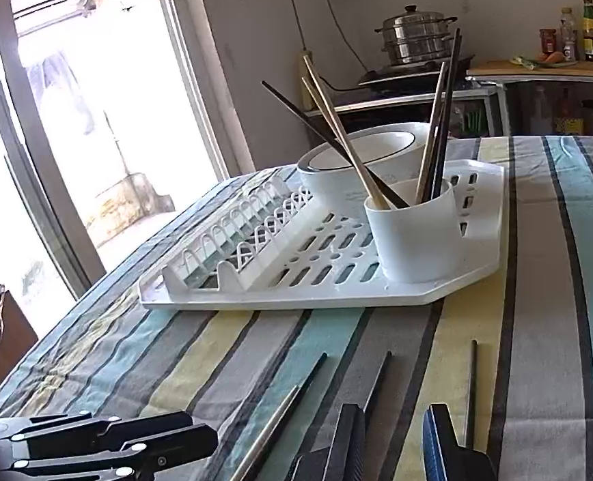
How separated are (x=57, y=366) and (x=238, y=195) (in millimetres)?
414

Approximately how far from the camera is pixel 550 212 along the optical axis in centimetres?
35.3

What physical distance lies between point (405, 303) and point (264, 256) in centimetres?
17.8

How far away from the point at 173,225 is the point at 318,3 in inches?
51.68

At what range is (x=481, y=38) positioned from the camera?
143.3cm

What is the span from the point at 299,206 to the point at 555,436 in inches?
16.47

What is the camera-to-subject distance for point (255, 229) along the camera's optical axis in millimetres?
529

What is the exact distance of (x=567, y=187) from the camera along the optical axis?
0.392 metres

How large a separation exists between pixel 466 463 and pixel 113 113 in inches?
140.33

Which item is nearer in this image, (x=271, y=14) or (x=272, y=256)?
(x=272, y=256)

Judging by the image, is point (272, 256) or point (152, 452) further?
point (272, 256)

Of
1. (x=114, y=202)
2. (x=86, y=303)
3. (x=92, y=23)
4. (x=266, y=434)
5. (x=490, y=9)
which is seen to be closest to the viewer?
(x=266, y=434)

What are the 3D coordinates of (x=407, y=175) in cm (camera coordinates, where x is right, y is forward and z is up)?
(10.0, 37.7, 6.2)

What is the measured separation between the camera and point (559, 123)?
50.20 inches

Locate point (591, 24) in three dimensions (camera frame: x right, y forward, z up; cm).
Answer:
(96.3, 108.5, 84.1)

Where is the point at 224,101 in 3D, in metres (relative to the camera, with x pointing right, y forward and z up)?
(-0.260, 1.379, 0.477)

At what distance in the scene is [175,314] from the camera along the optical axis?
41.5 cm

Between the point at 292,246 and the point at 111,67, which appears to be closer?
the point at 292,246

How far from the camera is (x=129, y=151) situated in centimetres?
338.1

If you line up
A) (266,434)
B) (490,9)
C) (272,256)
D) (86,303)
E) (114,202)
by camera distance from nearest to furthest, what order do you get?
(266,434) → (272,256) → (86,303) → (490,9) → (114,202)

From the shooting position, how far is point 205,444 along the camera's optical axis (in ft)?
0.663

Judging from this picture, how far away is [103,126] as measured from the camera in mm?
2946

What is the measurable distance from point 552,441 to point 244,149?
1.384 metres
